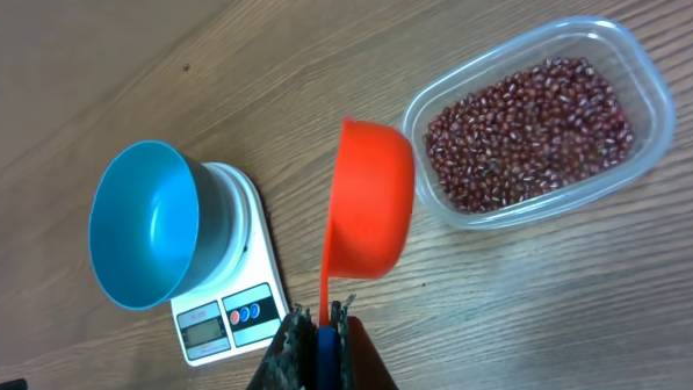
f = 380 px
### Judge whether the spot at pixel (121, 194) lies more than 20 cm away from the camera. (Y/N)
Y

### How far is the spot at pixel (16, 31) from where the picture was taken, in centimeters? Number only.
45.3

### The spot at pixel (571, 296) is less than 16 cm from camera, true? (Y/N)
N

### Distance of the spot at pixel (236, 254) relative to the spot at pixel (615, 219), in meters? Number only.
0.338

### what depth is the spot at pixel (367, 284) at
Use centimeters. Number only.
36.3

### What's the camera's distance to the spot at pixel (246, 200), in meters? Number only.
0.405

